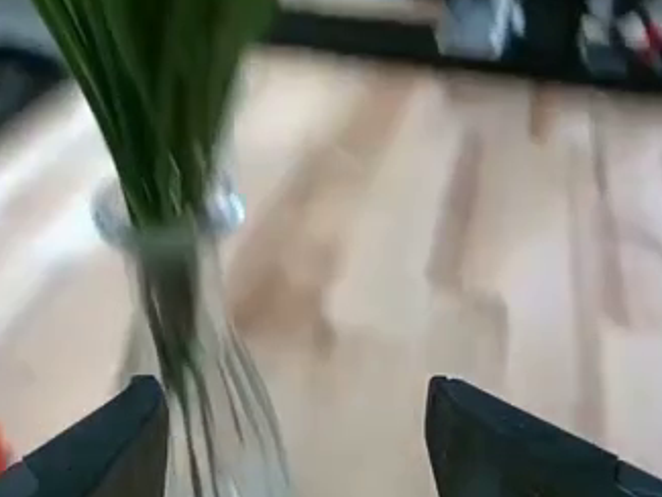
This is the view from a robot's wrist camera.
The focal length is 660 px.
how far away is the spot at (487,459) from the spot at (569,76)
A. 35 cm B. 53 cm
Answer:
B
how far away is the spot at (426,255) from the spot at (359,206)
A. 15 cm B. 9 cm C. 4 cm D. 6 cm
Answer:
D
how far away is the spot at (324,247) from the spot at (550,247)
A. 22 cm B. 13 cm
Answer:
B
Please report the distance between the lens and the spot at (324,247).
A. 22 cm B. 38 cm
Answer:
B
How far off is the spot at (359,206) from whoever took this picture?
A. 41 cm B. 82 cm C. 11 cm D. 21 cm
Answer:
A
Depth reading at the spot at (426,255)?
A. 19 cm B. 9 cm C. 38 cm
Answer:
C
